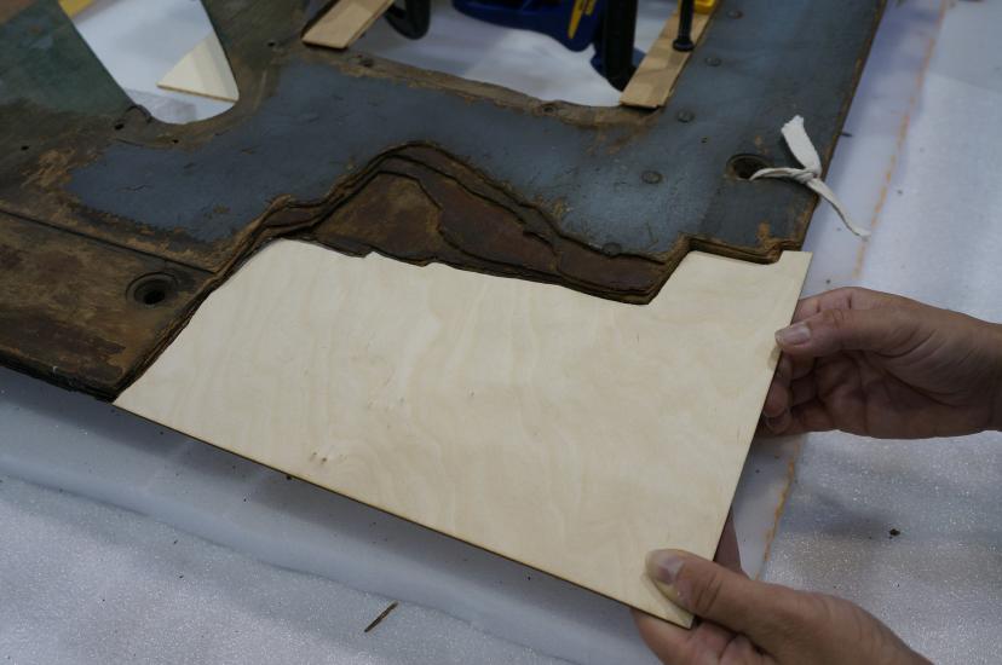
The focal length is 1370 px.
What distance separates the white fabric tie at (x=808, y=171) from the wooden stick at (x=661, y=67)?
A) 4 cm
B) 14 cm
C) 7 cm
B) 14 cm
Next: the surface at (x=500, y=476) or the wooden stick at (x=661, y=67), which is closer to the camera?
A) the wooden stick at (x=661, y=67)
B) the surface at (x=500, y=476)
B) the surface at (x=500, y=476)
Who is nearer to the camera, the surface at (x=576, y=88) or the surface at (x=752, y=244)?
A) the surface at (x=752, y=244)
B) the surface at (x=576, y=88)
A) the surface at (x=752, y=244)
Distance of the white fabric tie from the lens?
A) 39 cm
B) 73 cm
B) 73 cm
